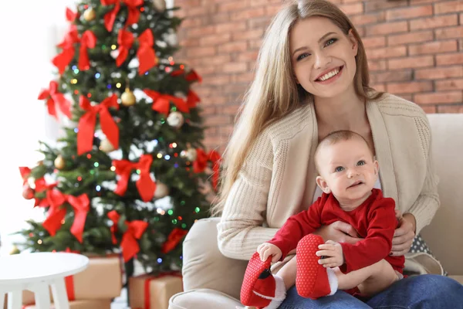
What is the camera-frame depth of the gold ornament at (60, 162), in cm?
278.3
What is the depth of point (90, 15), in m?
2.81
